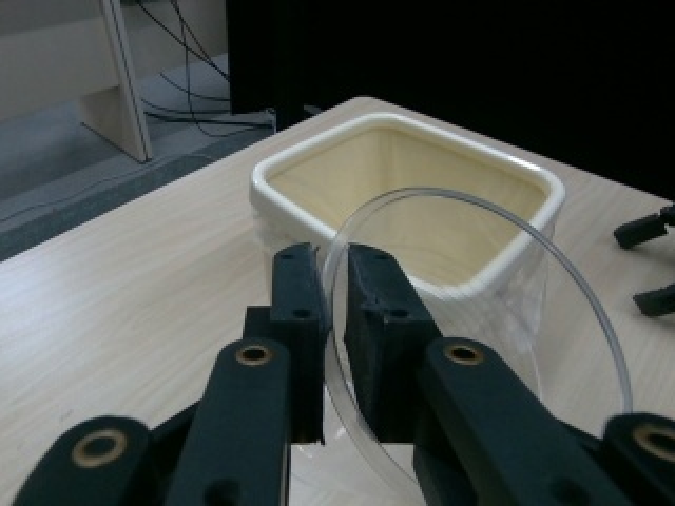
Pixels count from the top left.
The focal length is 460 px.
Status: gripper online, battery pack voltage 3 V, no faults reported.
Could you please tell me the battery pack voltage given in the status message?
The status message gives the battery pack voltage as 3 V.
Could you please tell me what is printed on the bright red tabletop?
The tabletop is actually a pale wood colour rather than bright red, and no print is visible on it.
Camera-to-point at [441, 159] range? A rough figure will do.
It's roughly 0.36 metres from the lens.
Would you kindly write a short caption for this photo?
A black robotic gripper holds a clear, round-rimmed item in front of a cream container on a light wooden table.
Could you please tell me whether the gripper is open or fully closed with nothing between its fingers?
The gripper is nearly closed, with its fingers around the rim of a clear, round item.
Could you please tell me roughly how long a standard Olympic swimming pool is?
A standard Olympic swimming pool is 50 metres long.
